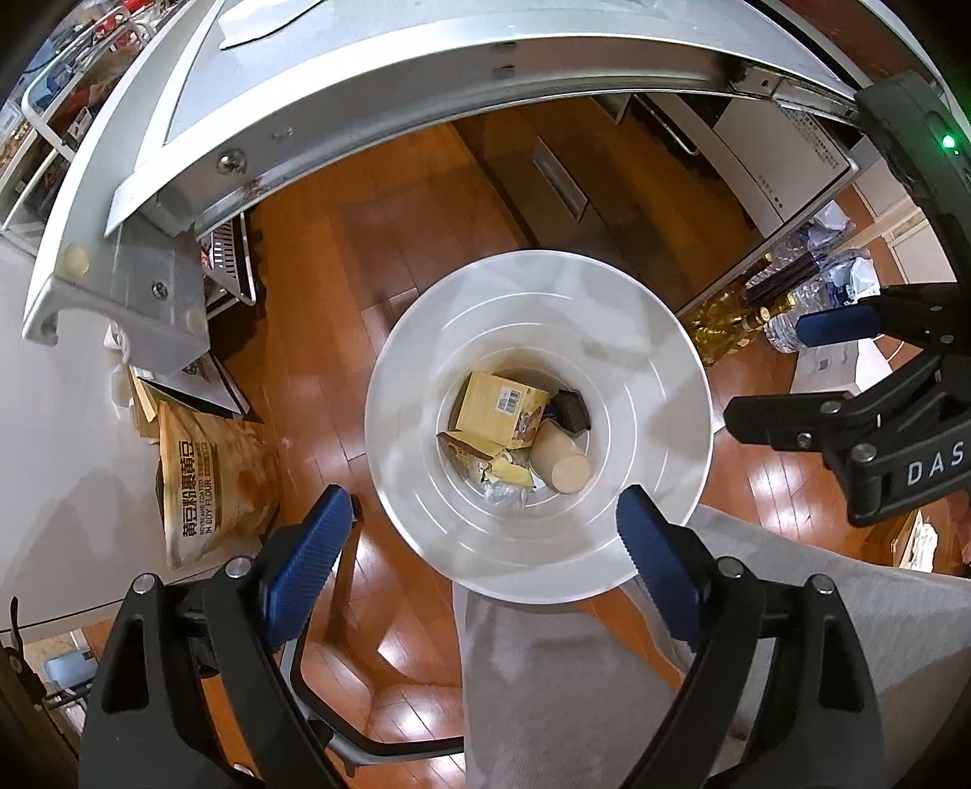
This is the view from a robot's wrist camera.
Question: The yellow cardboard box at <500, 409> is how far from the camera (cm)? No need to be exact. Return JSON.
Answer: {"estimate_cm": 43}

Question: Would the yellow cardboard box at <500, 409> make it through a 5 centimeters-wide passage? Return JSON.
Answer: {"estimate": false}

